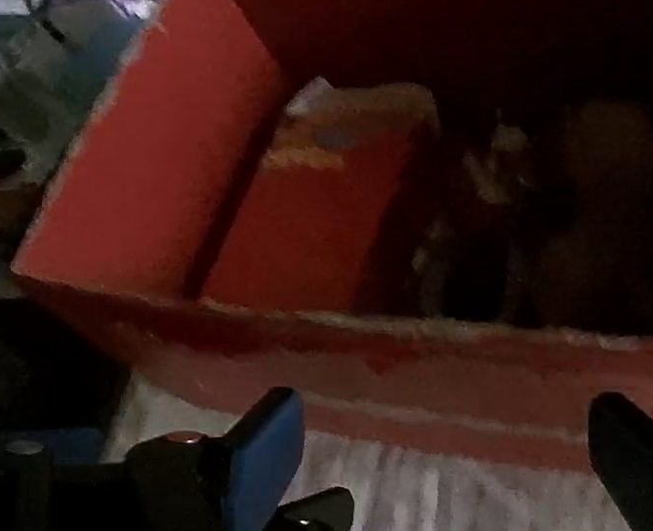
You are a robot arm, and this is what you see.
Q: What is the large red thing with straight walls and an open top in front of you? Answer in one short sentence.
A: It is an open red box.
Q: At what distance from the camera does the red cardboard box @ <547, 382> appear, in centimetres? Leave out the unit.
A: 17.1
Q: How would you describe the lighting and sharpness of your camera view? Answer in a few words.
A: Dim, blurry and grainy
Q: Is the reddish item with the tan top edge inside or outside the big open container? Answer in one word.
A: Inside
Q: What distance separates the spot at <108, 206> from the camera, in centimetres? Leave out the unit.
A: 30.4
